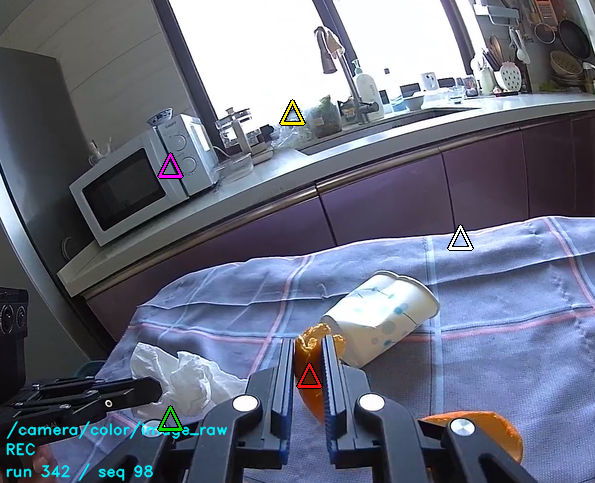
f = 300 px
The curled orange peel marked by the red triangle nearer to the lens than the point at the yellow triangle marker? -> yes
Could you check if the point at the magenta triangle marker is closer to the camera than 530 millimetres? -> no
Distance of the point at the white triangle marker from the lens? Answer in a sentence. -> The depth is 327 millimetres.
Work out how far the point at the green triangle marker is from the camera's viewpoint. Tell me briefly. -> Close to 167 millimetres.
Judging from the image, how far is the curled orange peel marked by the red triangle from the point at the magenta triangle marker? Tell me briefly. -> Somewhere around 835 millimetres.
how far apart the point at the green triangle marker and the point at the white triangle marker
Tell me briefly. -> About 358 millimetres.
